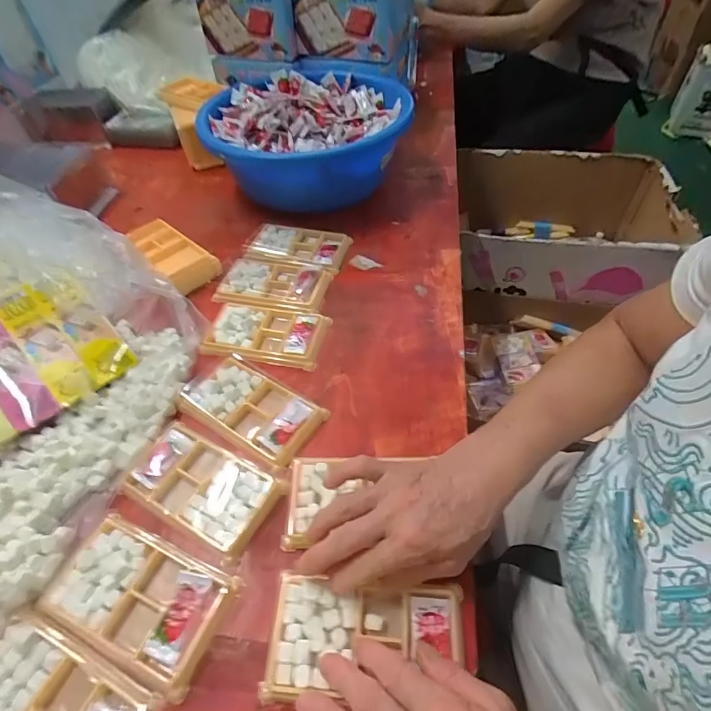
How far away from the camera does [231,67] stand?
0.76m

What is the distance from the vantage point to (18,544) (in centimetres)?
34.1

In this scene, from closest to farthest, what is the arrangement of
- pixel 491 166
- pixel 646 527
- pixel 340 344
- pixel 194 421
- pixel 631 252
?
pixel 646 527, pixel 194 421, pixel 340 344, pixel 631 252, pixel 491 166

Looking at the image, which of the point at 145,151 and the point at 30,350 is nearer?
the point at 30,350

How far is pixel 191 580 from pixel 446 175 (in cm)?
70.1

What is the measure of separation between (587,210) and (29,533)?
1.23 m

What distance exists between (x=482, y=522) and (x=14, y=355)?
1.583ft

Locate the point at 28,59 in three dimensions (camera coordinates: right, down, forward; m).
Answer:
(-0.627, -0.568, 0.818)

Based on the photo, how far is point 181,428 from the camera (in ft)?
1.39

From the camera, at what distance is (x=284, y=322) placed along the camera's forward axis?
513mm

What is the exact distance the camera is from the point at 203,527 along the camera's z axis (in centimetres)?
35.5

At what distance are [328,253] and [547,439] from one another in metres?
0.37

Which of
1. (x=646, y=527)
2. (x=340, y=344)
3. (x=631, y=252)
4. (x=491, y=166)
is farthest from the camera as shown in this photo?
(x=491, y=166)

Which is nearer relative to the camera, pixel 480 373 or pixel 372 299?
pixel 372 299

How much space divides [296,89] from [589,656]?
0.83 metres

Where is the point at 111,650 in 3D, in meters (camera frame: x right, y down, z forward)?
(-0.174, 0.210, 0.303)

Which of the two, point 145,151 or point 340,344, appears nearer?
point 340,344

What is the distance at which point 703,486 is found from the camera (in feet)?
0.70

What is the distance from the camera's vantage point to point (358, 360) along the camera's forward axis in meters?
0.48

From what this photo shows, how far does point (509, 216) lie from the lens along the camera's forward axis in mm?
1102

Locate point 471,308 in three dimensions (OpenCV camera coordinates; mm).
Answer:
(247, -100, 904)

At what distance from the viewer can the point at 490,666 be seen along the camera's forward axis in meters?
0.40

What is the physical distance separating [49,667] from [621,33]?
1.52 meters
